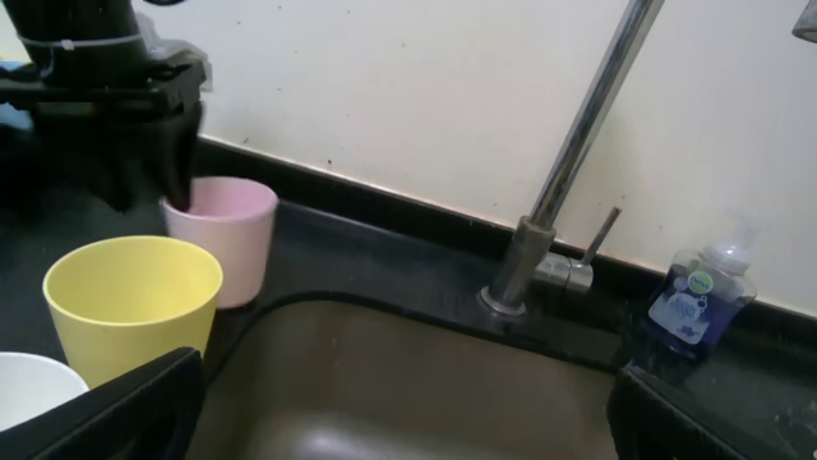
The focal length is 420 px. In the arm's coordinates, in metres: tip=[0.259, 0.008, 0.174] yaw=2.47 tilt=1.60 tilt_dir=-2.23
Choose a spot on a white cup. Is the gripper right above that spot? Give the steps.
White cup: pixel (32, 389)
Where the gripper would land: below the picture
Offset right in the picture ~ -0.159 m
Offset up in the picture ~ 0.072 m
Picture right, in the arm's axes = (cos(yaw), sin(yaw)) = (cos(2.47), sin(2.47)) = (-0.783, 0.622)
Picture up, in the arm's axes = (-sin(yaw), cos(yaw)) = (-0.622, -0.783)
Move = offset right * picture right + offset up * picture up = -0.159 * (-0.783, 0.622) + 0.072 * (-0.622, -0.783) = (0.080, -0.155) m
Goal = tip + move = (0.259, 0.008) + (0.080, -0.155) = (0.339, -0.147) m
Length of the move = sqrt(0.080**2 + (-0.155)**2) = 0.174 m
Lined up (within 0.02 m)? 0.174 >= 0.02, so no
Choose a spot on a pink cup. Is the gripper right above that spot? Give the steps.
Pink cup: pixel (231, 237)
Where the gripper would land: below the picture
Offset right in the picture ~ -0.110 m
Offset up in the picture ~ 0.186 m
Picture right, in the arm's axes = (cos(yaw), sin(yaw)) = (cos(2.47), sin(2.47)) = (-0.783, 0.622)
Picture up, in the arm's axes = (-sin(yaw), cos(yaw)) = (-0.622, -0.783)
Move = offset right * picture right + offset up * picture up = -0.110 * (-0.783, 0.622) + 0.186 * (-0.622, -0.783) = (-0.030, -0.214) m
Goal = tip + move = (0.259, 0.008) + (-0.030, -0.214) = (0.229, -0.206) m
Length of the move = sqrt((-0.030)**2 + (-0.214)**2) = 0.216 m
Lined up (within 0.02 m)? 0.216 >= 0.02, so no
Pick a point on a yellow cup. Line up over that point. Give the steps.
Yellow cup: pixel (134, 307)
Where the gripper would land: below the picture
Offset right in the picture ~ -0.146 m
Offset up in the picture ~ 0.132 m
Picture right, in the arm's axes = (cos(yaw), sin(yaw)) = (cos(2.47), sin(2.47)) = (-0.783, 0.622)
Picture up, in the arm's axes = (-sin(yaw), cos(yaw)) = (-0.622, -0.783)
Move = offset right * picture right + offset up * picture up = -0.146 * (-0.783, 0.622) + 0.132 * (-0.622, -0.783) = (0.032, -0.194) m
Goal = tip + move = (0.259, 0.008) + (0.032, -0.194) = (0.291, -0.186) m
Length of the move = sqrt(0.032**2 + (-0.194)**2) = 0.197 m
Lined up to begin with (within 0.02 m)? 0.197 >= 0.02, so no
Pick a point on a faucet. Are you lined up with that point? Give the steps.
Faucet: pixel (562, 192)
Where the gripper would land: below the picture
Offset right in the picture ~ 0.154 m
Offset up in the picture ~ 0.305 m
Picture right, in the arm's axes = (cos(yaw), sin(yaw)) = (cos(2.47), sin(2.47)) = (-0.783, 0.622)
Picture up, in the arm's axes = (-sin(yaw), cos(yaw)) = (-0.622, -0.783)
Move = offset right * picture right + offset up * picture up = 0.154 * (-0.783, 0.622) + 0.305 * (-0.622, -0.783) = (-0.310, -0.143) m
Goal = tip + move = (0.259, 0.008) + (-0.310, -0.143) = (-0.051, -0.135) m
Length of the move = sqrt((-0.310)**2 + (-0.143)**2) = 0.341 m
Lined up (within 0.02 m)? 0.341 >= 0.02, so no
